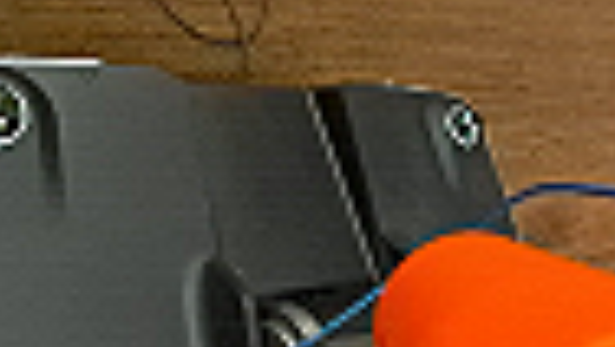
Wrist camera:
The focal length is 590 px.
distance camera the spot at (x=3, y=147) 0.467m
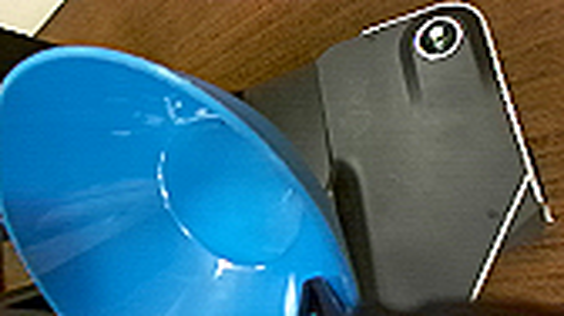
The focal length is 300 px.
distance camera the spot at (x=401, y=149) 0.416m
